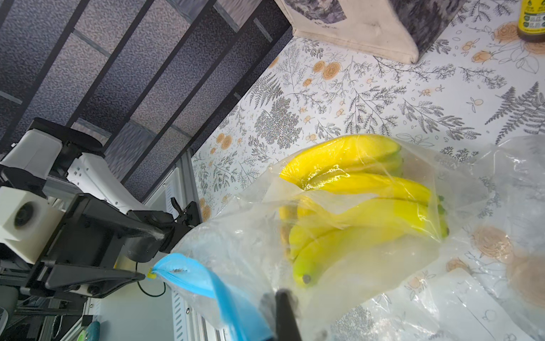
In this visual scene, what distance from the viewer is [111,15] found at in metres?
0.51

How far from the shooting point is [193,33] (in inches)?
23.21

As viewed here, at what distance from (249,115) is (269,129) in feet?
0.34

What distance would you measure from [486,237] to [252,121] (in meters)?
0.47

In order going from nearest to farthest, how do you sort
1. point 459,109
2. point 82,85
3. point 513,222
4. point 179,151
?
point 513,222 < point 459,109 < point 82,85 < point 179,151

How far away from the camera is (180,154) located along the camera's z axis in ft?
2.47

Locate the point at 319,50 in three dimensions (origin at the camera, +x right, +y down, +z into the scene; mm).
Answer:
(105, -249, 533)

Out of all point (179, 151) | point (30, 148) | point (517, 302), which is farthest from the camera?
point (179, 151)

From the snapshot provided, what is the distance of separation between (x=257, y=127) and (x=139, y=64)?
1.073 feet

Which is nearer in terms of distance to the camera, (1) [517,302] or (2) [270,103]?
(1) [517,302]

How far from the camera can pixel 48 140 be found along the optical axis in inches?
17.38

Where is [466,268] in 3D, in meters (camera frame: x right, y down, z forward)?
(0.197, 0.092, 0.243)

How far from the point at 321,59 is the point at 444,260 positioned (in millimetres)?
412

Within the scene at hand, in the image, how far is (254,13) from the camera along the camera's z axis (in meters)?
0.61

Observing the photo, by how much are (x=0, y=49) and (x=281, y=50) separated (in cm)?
59.4

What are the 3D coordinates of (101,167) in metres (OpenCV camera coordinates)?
(-0.357, -0.005, 0.495)

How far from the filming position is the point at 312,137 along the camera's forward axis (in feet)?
1.45

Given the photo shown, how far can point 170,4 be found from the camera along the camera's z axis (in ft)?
1.76

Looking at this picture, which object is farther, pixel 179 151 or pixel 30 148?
pixel 179 151

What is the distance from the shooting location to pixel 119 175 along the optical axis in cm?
71.5

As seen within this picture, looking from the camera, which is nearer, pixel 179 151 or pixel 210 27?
pixel 210 27

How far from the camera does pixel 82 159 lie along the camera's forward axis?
481 millimetres

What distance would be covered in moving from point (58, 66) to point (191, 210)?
414 mm
